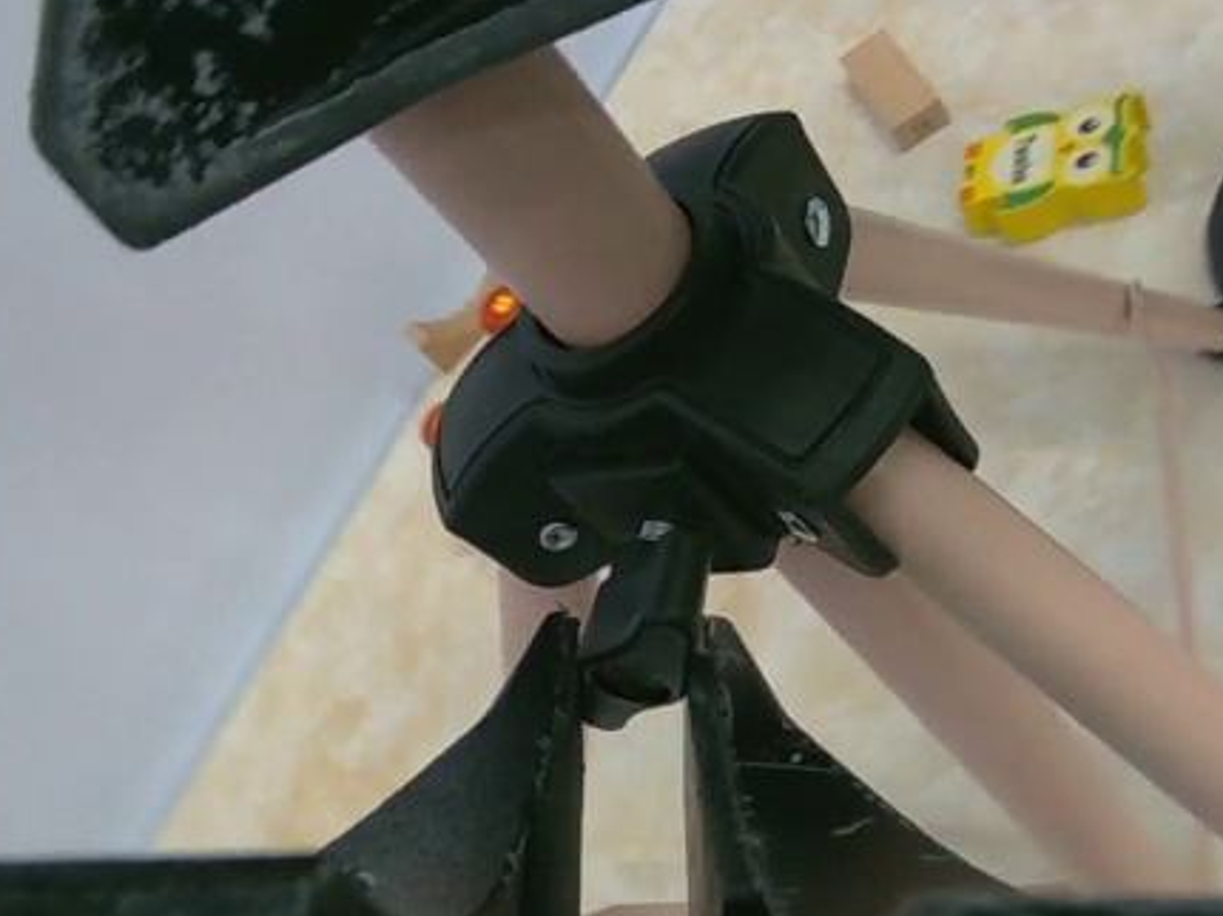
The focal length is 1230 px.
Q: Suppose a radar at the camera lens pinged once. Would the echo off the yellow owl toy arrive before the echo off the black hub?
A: no
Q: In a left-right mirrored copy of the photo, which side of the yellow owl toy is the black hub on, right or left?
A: right
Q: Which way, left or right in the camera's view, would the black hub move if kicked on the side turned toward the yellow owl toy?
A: left
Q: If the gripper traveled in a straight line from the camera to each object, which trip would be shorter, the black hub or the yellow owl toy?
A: the black hub
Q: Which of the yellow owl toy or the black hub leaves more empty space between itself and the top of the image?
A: the black hub
